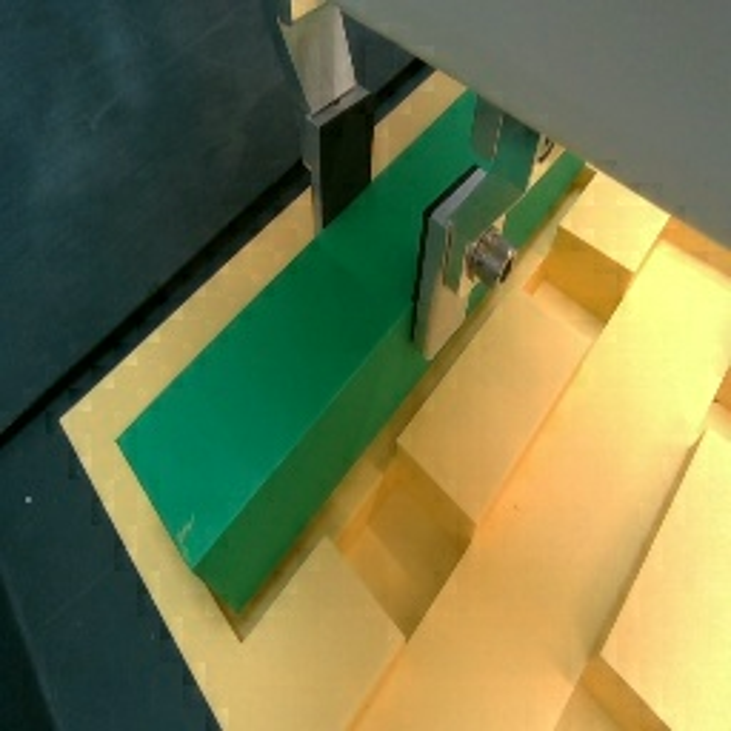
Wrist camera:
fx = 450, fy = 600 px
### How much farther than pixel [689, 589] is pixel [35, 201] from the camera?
10.6cm

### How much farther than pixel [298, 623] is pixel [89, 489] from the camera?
8.5cm

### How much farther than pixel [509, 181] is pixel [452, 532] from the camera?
5.2cm

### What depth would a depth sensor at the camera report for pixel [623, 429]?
15.4cm

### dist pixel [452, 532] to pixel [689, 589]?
6.7cm

